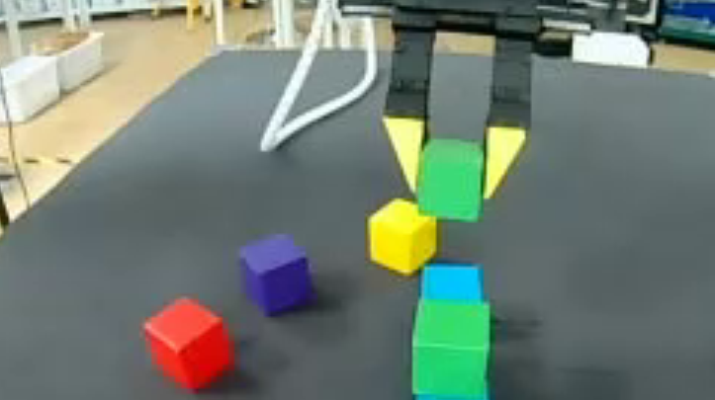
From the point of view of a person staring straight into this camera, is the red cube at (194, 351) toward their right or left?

right

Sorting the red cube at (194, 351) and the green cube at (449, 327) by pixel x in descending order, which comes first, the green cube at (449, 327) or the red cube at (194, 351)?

the green cube

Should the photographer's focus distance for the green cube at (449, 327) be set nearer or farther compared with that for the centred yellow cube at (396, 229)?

nearer

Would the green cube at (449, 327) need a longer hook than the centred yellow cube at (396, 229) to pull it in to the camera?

no

